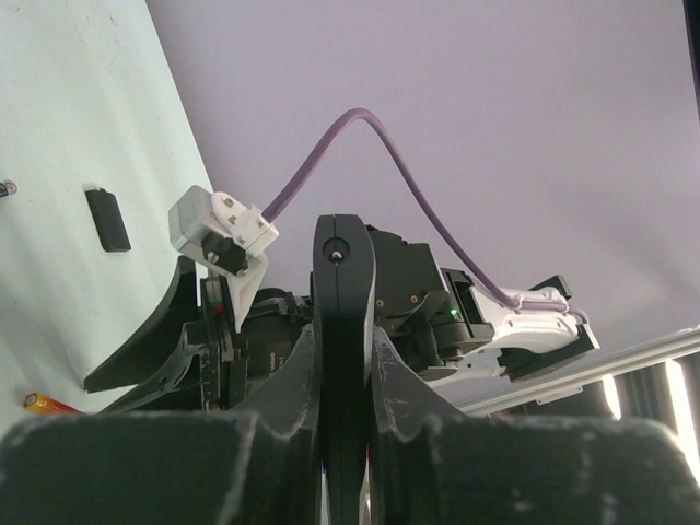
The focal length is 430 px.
Input: Which sits further from the lens, the point at x=53, y=334 or the point at x=516, y=314?
Output: The point at x=516, y=314
Input: The point at x=293, y=138 — depth, in mm?
Output: 798 millimetres
Input: How far into the scene is the point at x=160, y=147, counting from the camera, in mm?
Output: 570 millimetres
Input: How far from the camera would you say the point at x=101, y=48 is, in mm?
Output: 484 millimetres
Input: The point at x=53, y=334 from the point at x=293, y=138, distance, in mm?
Output: 592 millimetres
